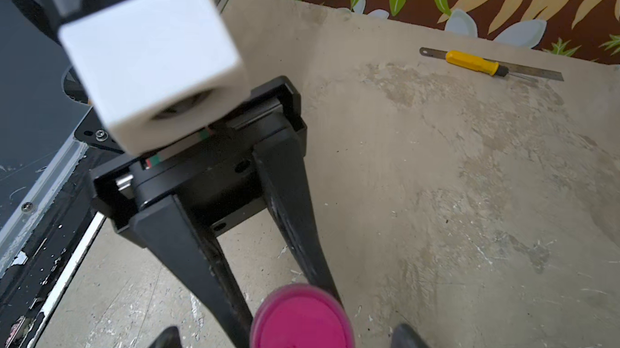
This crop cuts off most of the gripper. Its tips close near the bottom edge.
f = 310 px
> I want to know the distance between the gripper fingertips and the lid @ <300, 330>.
5 mm.
